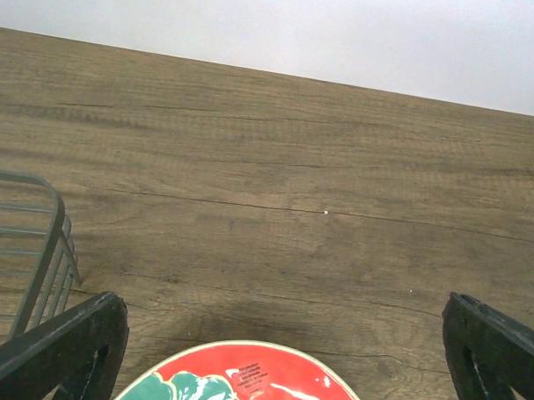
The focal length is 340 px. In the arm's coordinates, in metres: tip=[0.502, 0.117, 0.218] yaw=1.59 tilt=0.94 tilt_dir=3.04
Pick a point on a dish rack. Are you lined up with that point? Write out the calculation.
Dish rack: at (38, 276)
Going straight down, the gripper lands at: (245, 349)
Gap right in the image ≈ -0.108 m
Gap up in the image ≈ 0.025 m
Image right, in the arm's axes = (cos(yaw), sin(yaw)) = (cos(1.59), sin(1.59)) = (-0.019, 1.000)
Image up, in the arm's axes = (-sin(yaw), cos(yaw)) = (-1.000, -0.019)
Move = gap right * image right + gap up * image up = -0.108 * (-0.019, 1.000) + 0.025 * (-1.000, -0.019) = (-0.023, -0.108) m
Goal = tip + move = (0.502, 0.117) + (-0.023, -0.108) = (0.479, 0.009) m
Distance to move = sqrt((-0.023)^2 + (-0.108)^2) = 0.110 m
Lined up (within 0.02 m)? 0.110 >= 0.02, so no
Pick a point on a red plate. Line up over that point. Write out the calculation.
Red plate: at (235, 370)
Going straight down, the gripper lands at: (245, 349)
Gap right in the image ≈ -0.006 m
Gap up in the image ≈ -0.013 m
Image right, in the arm's axes = (cos(yaw), sin(yaw)) = (cos(1.59), sin(1.59)) = (-0.019, 1.000)
Image up, in the arm's axes = (-sin(yaw), cos(yaw)) = (-1.000, -0.019)
Move = gap right * image right + gap up * image up = -0.006 * (-0.019, 1.000) + (-0.013) * (-1.000, -0.019) = (0.013, -0.006) m
Goal = tip + move = (0.502, 0.117) + (0.013, -0.006) = (0.515, 0.111) m
Distance to move = sqrt(0.013^2 + (-0.006)^2) = 0.014 m
Lined up before moving (within 0.02 m)? 0.014 < 0.02, so yes
